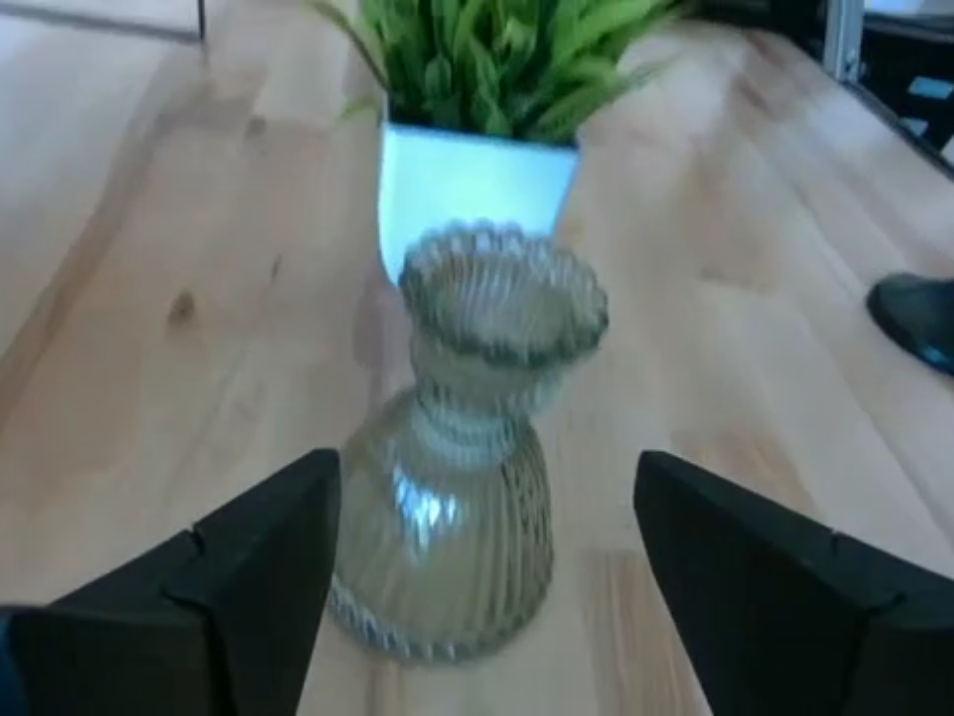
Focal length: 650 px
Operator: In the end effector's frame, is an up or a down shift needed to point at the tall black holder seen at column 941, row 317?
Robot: Down.
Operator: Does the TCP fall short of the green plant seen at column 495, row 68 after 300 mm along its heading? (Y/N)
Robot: N.
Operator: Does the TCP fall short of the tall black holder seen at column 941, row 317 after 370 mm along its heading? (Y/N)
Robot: N.
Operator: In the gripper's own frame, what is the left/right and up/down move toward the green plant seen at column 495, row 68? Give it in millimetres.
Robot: 8 mm right and 73 mm up.
